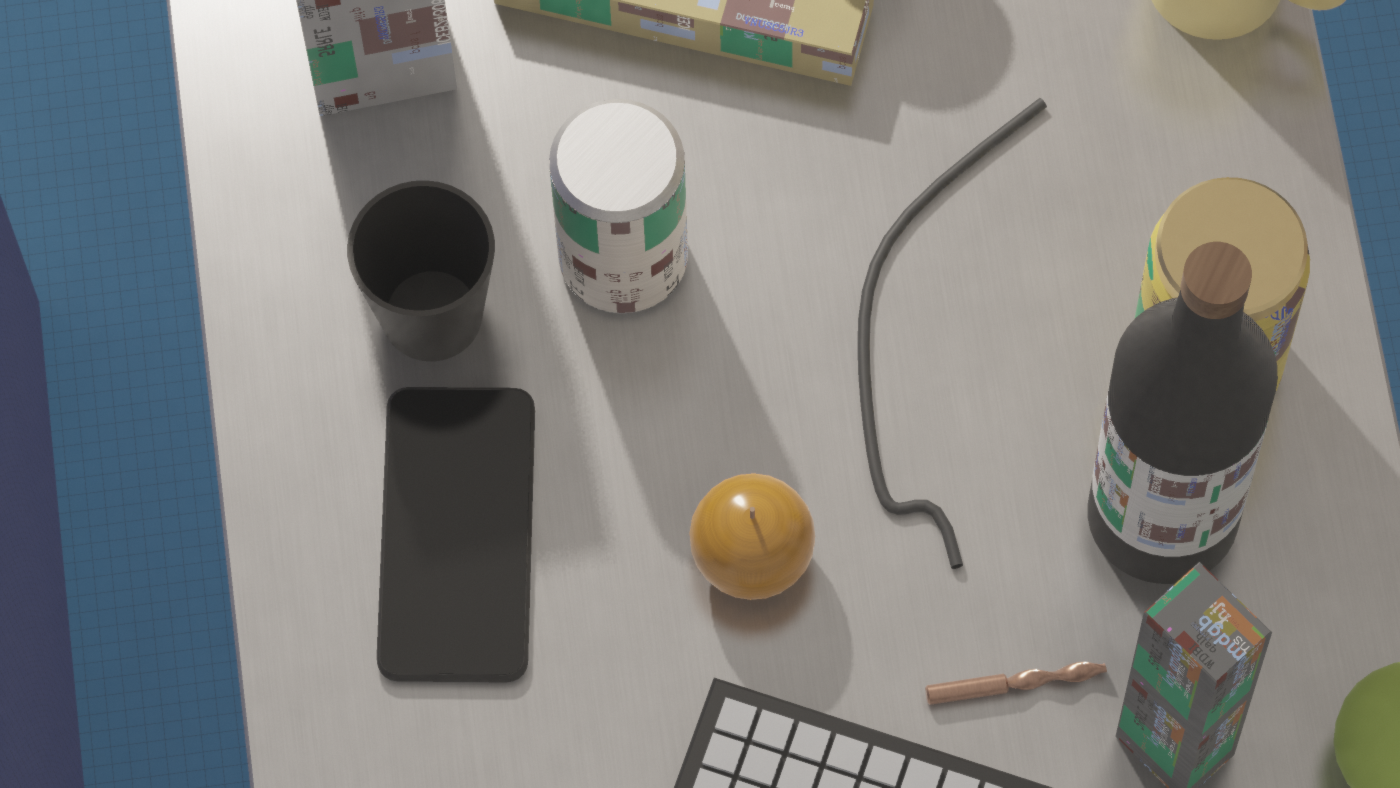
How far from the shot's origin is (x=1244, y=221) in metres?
2.255

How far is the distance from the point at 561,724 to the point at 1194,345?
0.397 metres

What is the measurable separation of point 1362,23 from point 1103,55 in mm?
874

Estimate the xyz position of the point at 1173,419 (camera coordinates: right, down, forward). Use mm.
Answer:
(216, 12, 2160)

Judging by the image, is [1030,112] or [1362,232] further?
[1362,232]

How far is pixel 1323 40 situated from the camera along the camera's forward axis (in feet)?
10.759

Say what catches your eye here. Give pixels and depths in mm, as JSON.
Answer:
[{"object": "can", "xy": [619, 205], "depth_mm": 2288}]

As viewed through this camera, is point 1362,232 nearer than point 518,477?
No

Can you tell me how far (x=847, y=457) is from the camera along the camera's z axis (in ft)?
7.772

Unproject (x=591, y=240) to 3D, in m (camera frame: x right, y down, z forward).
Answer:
(-0.053, -0.075, 2.316)

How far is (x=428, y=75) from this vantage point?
7.955 feet

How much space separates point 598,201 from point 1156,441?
30.5 cm

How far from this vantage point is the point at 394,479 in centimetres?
235.8

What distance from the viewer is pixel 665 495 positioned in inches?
93.01

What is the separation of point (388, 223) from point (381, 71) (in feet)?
0.320

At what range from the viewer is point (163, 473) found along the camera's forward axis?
3.169 m

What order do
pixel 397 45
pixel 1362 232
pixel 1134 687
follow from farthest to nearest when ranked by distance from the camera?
pixel 1362 232
pixel 397 45
pixel 1134 687

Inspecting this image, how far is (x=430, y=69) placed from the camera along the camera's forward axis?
2.419m
